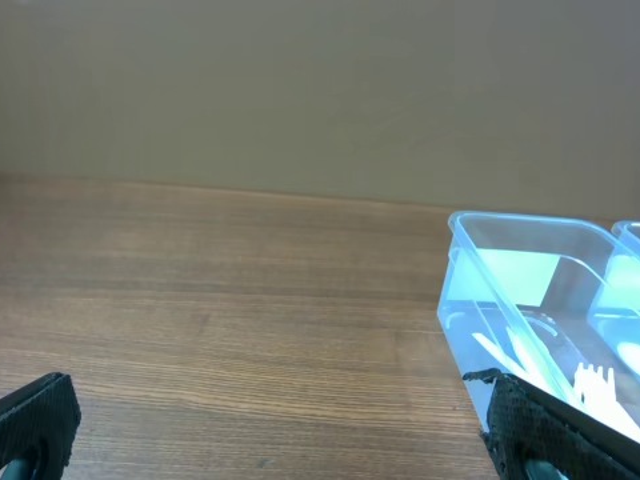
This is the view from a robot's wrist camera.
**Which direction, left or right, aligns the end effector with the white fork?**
right

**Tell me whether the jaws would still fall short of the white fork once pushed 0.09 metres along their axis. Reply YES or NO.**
YES

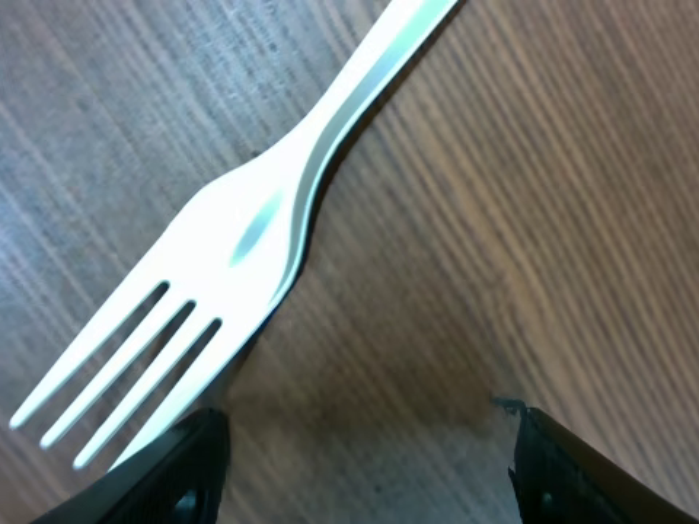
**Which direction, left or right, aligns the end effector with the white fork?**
left

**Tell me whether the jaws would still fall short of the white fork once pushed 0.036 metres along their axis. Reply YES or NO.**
NO

